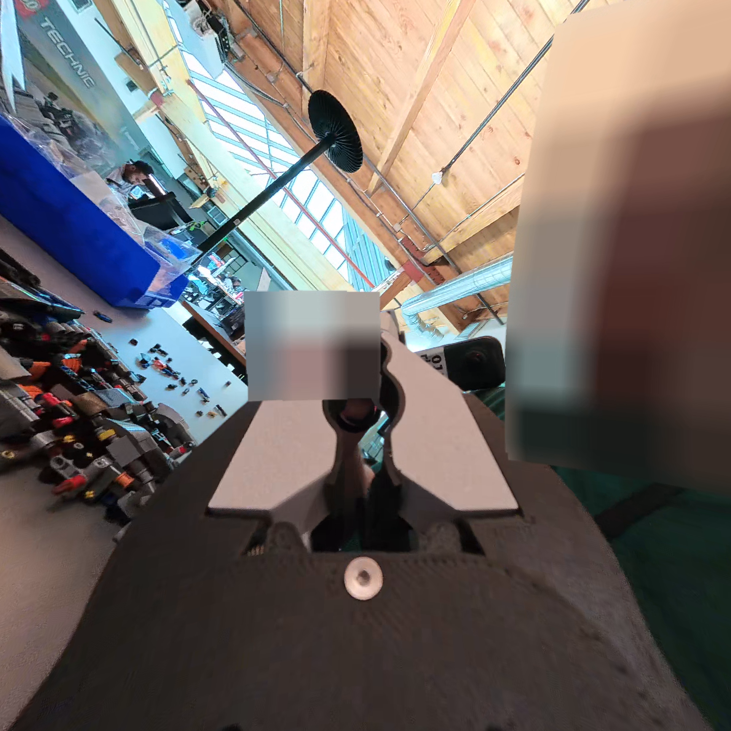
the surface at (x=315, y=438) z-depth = 8 centimetres.
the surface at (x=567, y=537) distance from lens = 6 centimetres.
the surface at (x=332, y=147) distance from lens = 175 centimetres.
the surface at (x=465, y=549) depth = 6 centimetres.
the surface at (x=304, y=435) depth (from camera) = 8 centimetres.
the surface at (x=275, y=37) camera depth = 371 centimetres.
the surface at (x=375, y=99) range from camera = 334 centimetres.
